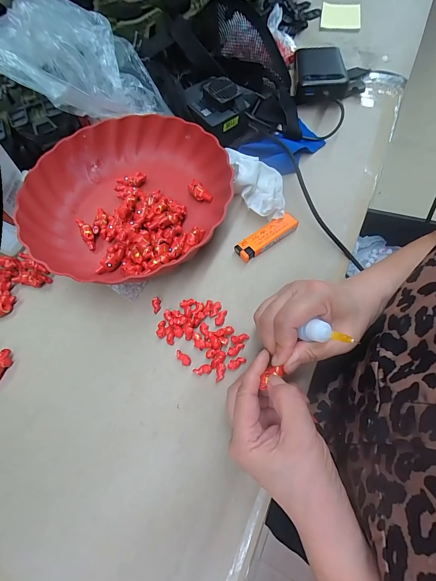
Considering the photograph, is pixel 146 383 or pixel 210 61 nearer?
pixel 146 383

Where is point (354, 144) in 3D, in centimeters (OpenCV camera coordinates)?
(19.5, -20.8, 39.1)

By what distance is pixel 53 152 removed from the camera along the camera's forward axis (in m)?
0.358

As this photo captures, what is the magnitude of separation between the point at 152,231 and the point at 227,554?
30.7 centimetres

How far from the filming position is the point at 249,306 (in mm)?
297

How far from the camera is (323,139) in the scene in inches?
15.49

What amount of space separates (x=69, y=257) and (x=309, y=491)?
328 mm

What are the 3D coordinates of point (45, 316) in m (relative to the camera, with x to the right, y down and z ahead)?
(-0.197, 0.030, 0.314)

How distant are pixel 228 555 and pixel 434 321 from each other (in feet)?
0.770

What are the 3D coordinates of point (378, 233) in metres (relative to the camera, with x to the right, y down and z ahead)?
(0.646, -0.230, 1.108)

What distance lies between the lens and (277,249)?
1.079 ft

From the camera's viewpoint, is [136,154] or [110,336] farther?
[136,154]

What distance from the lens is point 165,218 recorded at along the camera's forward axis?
31.8cm

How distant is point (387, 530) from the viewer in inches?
6.40

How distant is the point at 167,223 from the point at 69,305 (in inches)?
5.85

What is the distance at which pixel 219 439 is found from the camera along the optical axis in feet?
0.805

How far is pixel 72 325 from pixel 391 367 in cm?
31.0

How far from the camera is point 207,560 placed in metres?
0.215

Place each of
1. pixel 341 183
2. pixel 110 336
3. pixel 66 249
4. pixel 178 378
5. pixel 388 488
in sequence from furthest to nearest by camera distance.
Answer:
pixel 341 183
pixel 66 249
pixel 110 336
pixel 178 378
pixel 388 488

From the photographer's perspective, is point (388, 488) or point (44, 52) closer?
point (388, 488)

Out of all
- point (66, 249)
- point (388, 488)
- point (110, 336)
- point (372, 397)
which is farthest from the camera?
point (66, 249)

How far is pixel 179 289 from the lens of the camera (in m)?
0.309
